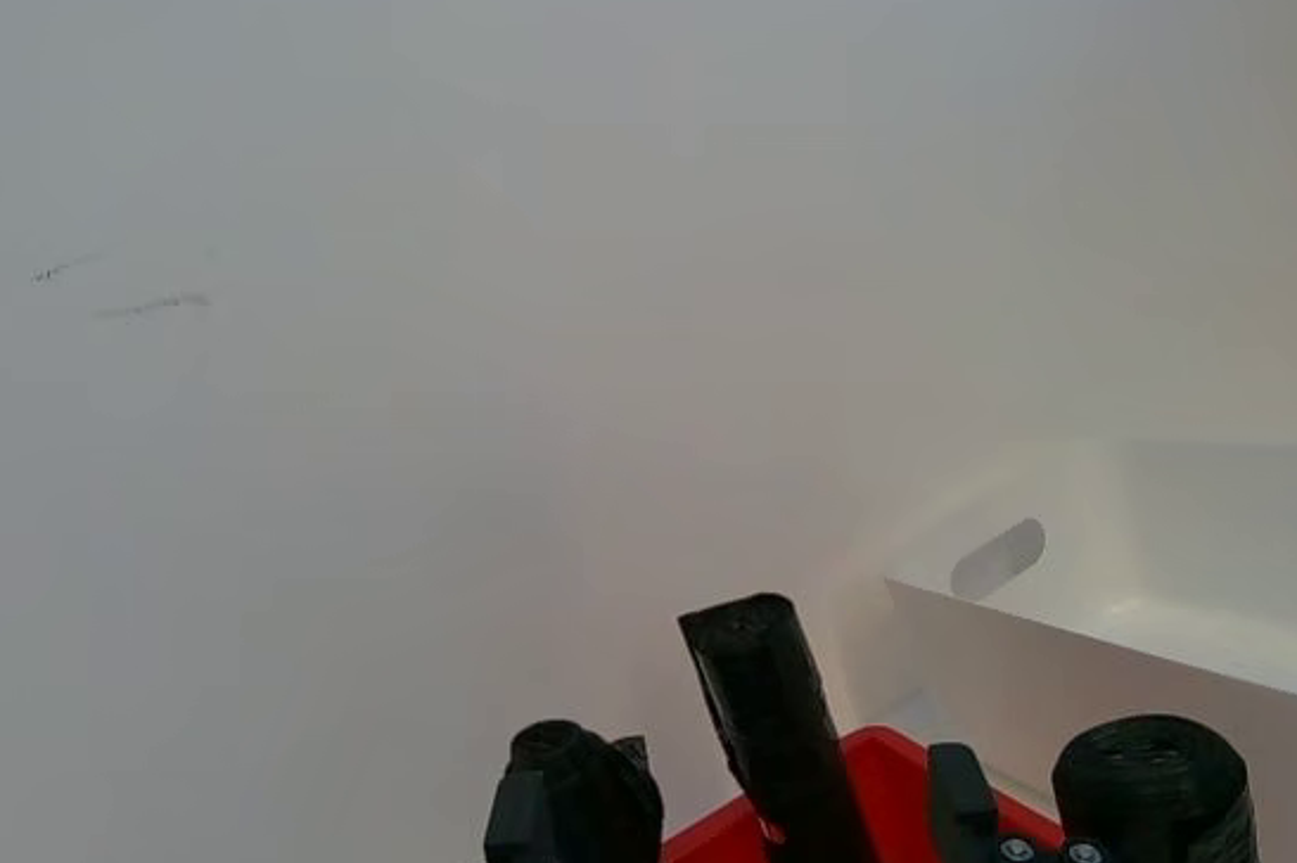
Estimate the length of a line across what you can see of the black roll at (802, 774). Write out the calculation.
Actual span: about 4.1 cm
Edge pixels: (747, 793), (842, 761)
Span in the image = sqrt((842 - 747)^2 + (793 - 761)^2) = 100 px
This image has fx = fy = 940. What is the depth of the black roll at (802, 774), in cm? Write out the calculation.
Depth = focal length * actual span / span in the image = 940 * 4.1 / 100 = 38.5 cm
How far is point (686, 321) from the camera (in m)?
0.488
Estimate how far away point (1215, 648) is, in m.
0.532
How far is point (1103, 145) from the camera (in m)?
0.607
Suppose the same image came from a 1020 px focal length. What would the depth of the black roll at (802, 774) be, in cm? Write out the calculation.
Depth = focal length * actual span / span in the image = 1020 * 4.1 / 100 = 41.8 cm
